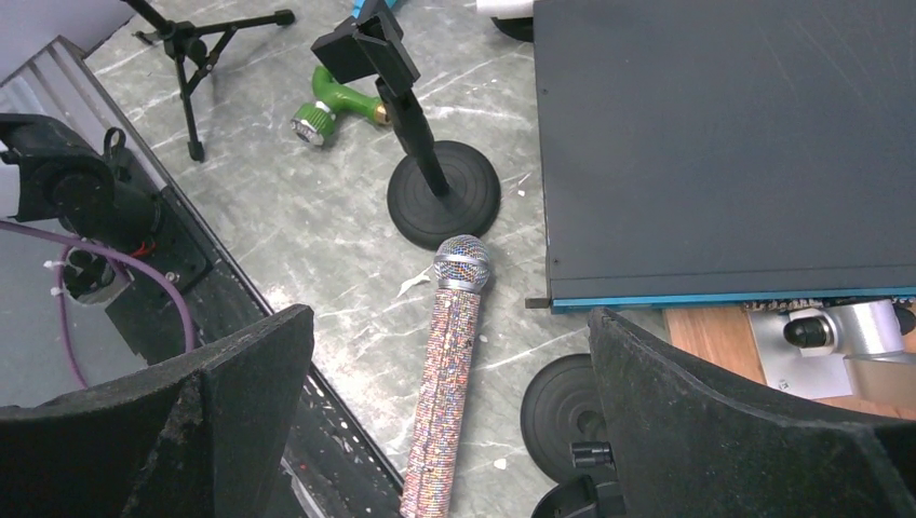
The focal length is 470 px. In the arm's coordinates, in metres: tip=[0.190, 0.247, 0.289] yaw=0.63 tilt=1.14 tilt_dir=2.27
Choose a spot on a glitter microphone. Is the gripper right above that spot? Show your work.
Glitter microphone: at (459, 263)
Spot straight below the gripper: (510, 361)
Error right in the image ≈ -0.036 m
Error up in the image ≈ 0.077 m
Image right, in the arm's axes = (cos(yaw), sin(yaw)) = (cos(0.63), sin(0.63)) = (0.808, 0.589)
Image up, in the arm's axes = (-sin(yaw), cos(yaw)) = (-0.589, 0.808)
Move = error right · image right + error up · image up = -0.036 · (0.808, 0.589) + 0.077 · (-0.589, 0.808) = (-0.074, 0.041) m
Target = tip + move = (0.190, 0.247) + (-0.074, 0.041) = (0.116, 0.288) m
Distance to move = √((-0.074)² + 0.041²) = 0.085 m
Lined up (within 0.02 m)? 0.085 ≥ 0.02, so no
